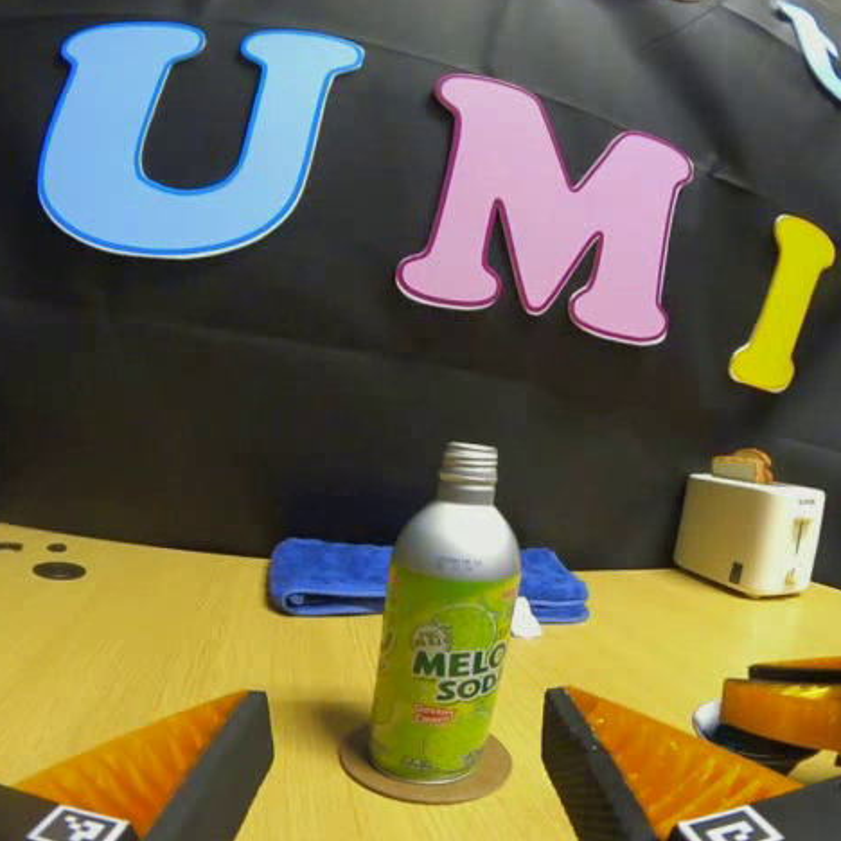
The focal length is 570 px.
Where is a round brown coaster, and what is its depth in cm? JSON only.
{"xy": [487, 777], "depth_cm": 25.5}
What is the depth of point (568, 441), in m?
0.676
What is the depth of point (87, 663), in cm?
32.0
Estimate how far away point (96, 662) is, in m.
0.325
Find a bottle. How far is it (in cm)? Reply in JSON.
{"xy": [455, 570], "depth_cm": 23.8}
